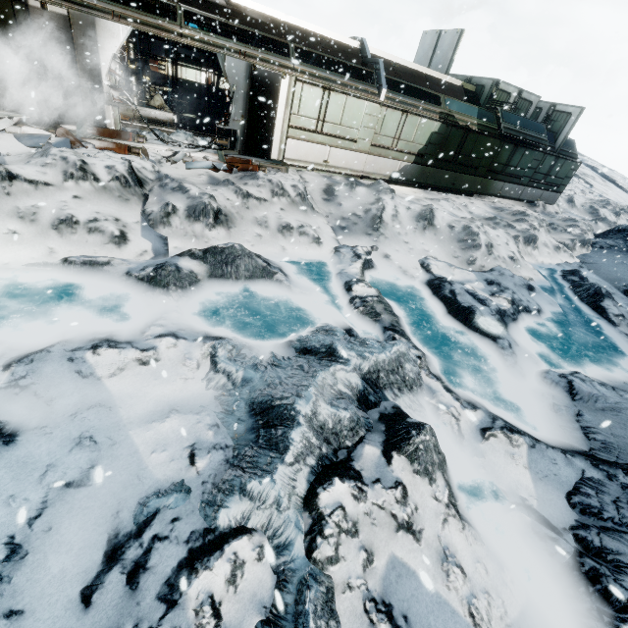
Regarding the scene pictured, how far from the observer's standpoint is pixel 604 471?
181 inches

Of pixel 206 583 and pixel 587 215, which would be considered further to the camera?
pixel 587 215

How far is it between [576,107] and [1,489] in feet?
82.1

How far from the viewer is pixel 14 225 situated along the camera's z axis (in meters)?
5.94

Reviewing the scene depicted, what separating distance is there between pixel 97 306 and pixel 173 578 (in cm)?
463

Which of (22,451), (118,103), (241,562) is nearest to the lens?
(241,562)

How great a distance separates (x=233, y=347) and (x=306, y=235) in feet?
16.0

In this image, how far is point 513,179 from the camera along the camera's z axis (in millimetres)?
17172

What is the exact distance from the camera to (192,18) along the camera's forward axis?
42.2ft

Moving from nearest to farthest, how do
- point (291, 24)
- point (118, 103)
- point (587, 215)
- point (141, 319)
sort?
point (141, 319) → point (118, 103) → point (291, 24) → point (587, 215)

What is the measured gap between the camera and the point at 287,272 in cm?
765

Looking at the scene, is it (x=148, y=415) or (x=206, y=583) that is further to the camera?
(x=148, y=415)

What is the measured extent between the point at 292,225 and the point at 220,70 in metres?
13.4

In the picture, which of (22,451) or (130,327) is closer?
(22,451)

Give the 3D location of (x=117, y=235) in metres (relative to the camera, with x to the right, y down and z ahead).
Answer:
(-4.08, -1.64, 6.51)

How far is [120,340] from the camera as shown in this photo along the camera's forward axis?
471cm

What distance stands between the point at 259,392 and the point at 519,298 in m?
8.29

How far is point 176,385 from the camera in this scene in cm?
436

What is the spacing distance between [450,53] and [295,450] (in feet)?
75.5

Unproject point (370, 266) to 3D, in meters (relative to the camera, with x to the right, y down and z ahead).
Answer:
(1.58, -1.33, 8.80)

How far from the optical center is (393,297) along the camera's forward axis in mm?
8383

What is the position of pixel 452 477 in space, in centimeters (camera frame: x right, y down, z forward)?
(191, 225, 433)

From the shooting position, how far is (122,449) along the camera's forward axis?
11.5 feet
